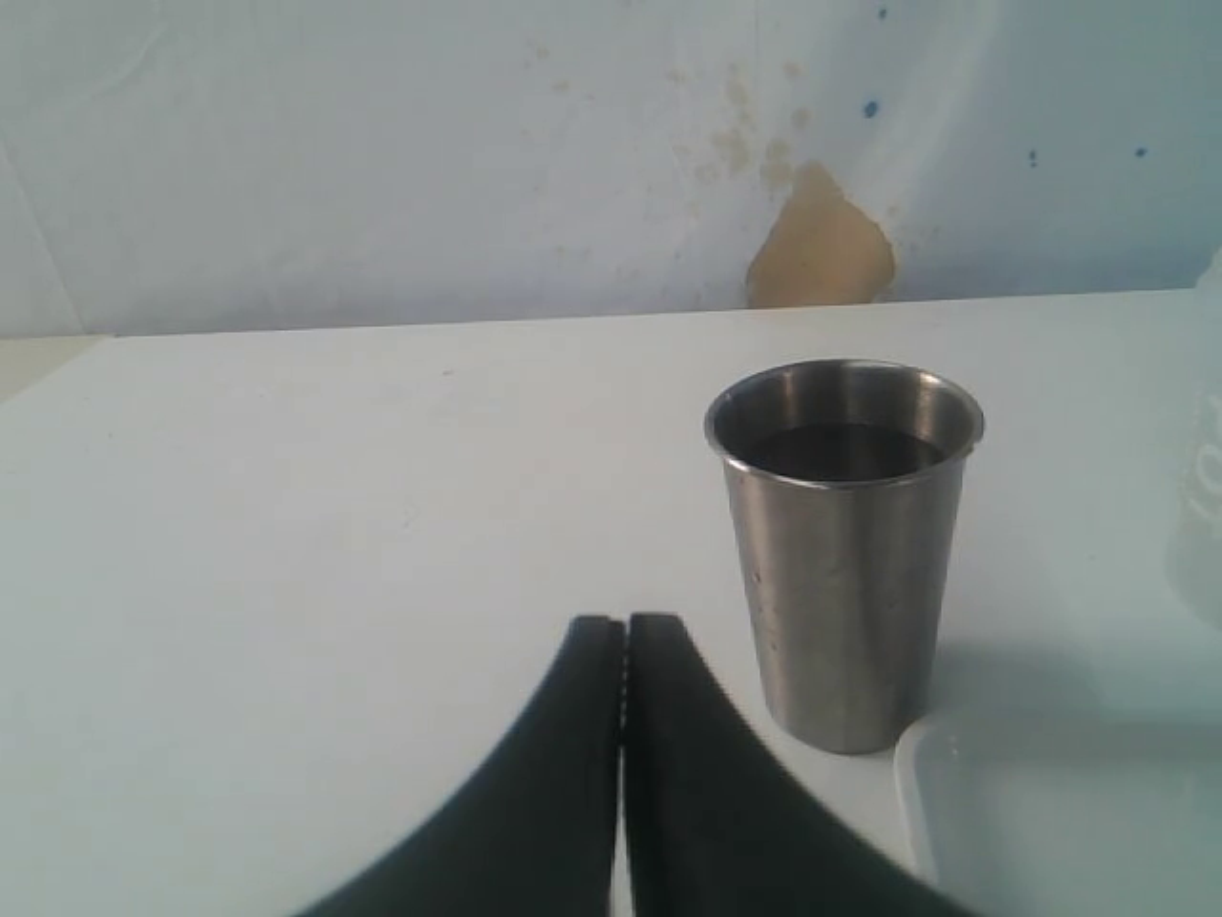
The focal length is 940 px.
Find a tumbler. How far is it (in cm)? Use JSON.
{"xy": [844, 554], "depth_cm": 29.3}
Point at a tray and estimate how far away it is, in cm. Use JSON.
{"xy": [1032, 824], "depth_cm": 31.2}
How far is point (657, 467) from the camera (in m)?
0.544
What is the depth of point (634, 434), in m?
0.582
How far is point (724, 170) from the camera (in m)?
0.730
